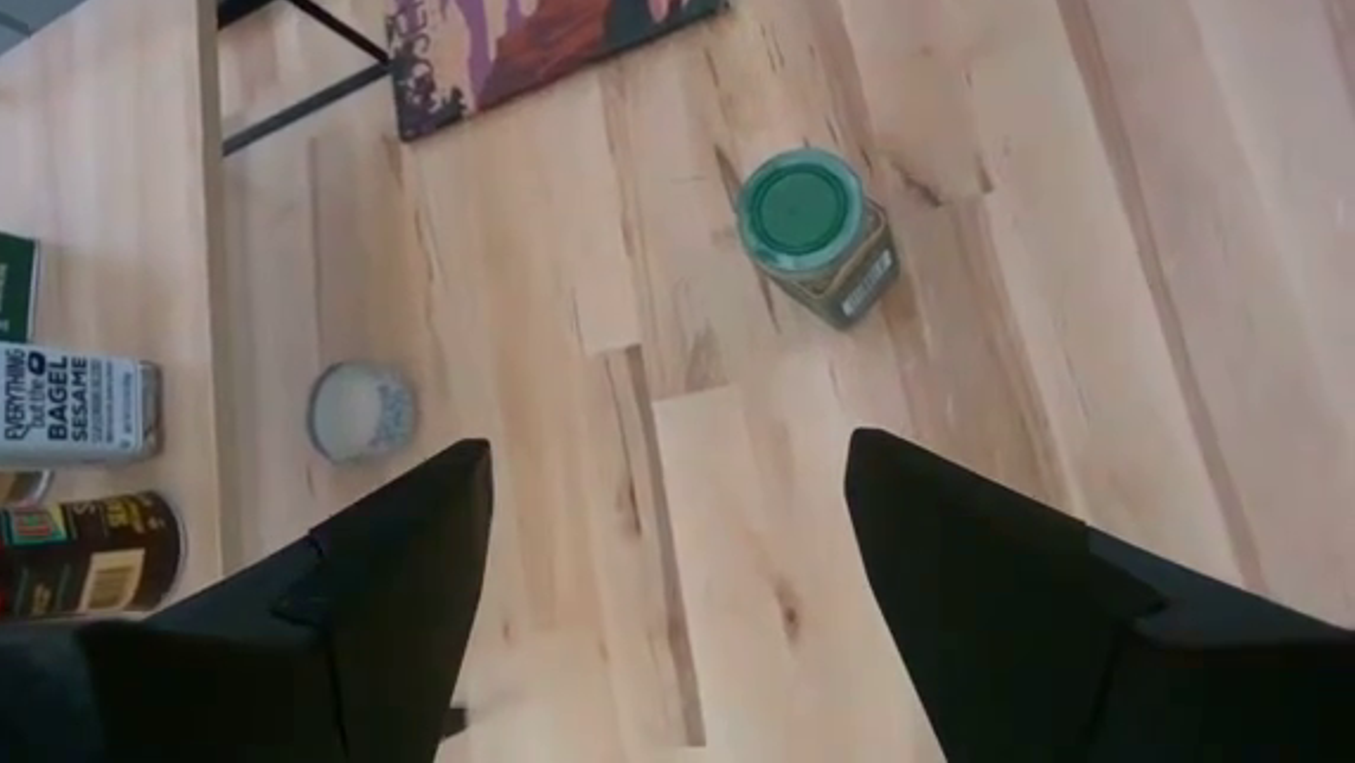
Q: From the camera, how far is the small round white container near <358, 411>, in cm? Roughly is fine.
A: Looks like 43 cm.
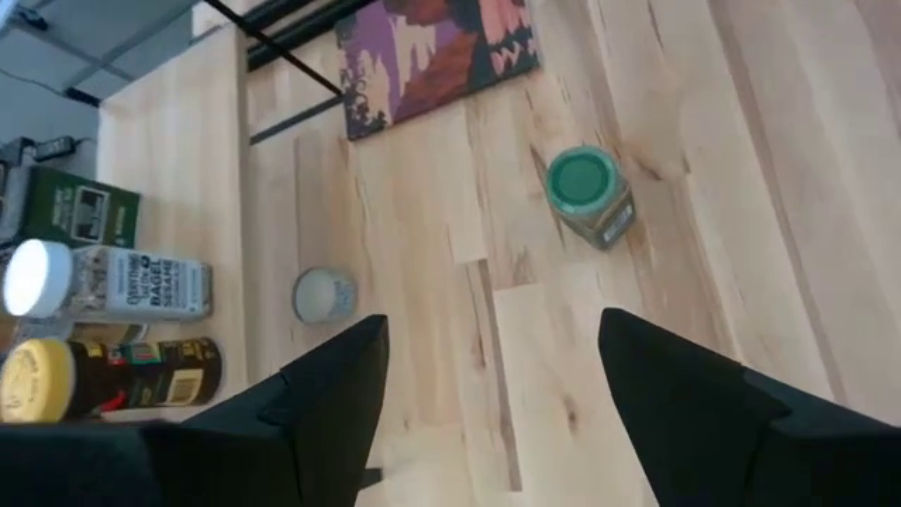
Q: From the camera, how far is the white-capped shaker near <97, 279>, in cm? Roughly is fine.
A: Looks like 27 cm.
